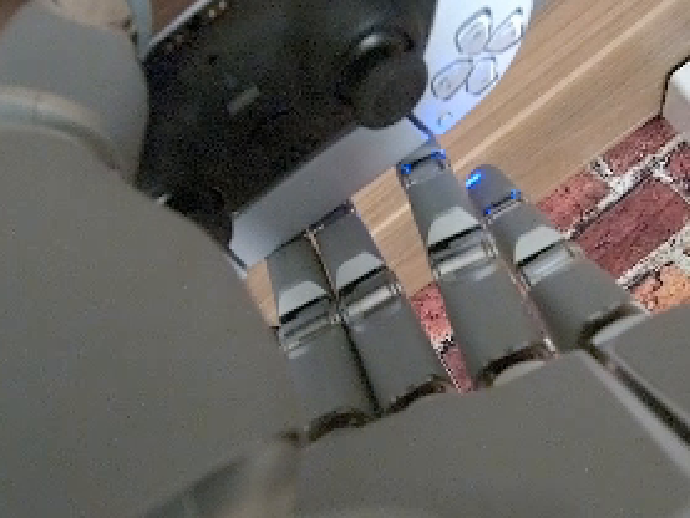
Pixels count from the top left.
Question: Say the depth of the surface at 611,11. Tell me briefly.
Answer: Looking through the camera, the surface at 611,11 is about 0.354 m away.

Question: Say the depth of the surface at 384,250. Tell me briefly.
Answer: Looking through the camera, the surface at 384,250 is about 0.470 m away.

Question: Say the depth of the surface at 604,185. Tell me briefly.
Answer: Looking through the camera, the surface at 604,185 is about 0.557 m away.

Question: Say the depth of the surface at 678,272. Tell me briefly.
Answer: Looking through the camera, the surface at 678,272 is about 0.509 m away.

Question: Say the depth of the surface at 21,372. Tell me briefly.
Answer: Looking through the camera, the surface at 21,372 is about 0.050 m away.

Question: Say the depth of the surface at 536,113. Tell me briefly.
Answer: Looking through the camera, the surface at 536,113 is about 0.415 m away.

